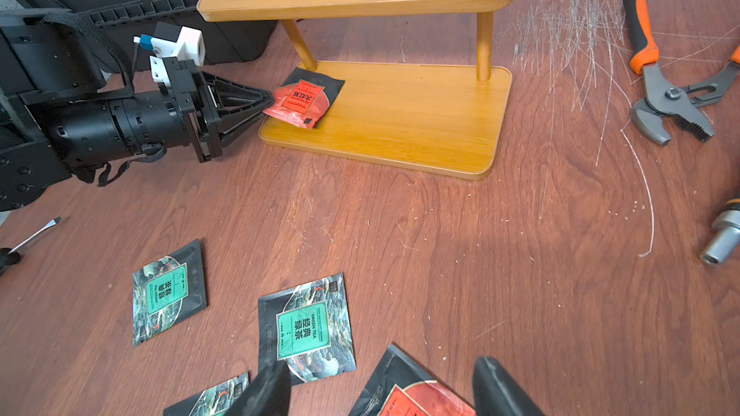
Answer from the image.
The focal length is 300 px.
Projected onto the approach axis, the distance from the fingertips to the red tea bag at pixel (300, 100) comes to 13.2 in.
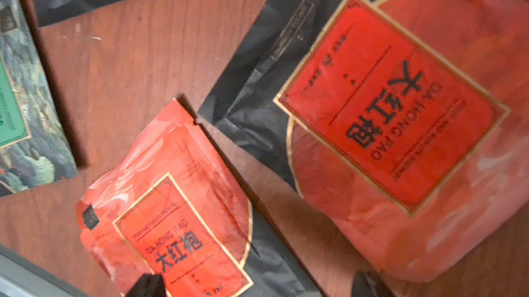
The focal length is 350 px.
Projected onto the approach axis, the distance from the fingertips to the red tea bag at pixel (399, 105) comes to 1.0 in.
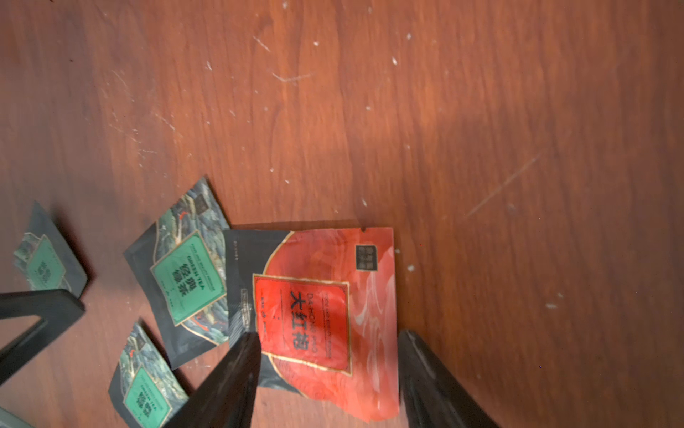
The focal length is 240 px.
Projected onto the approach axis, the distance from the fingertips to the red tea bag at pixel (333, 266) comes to 0.8 in.
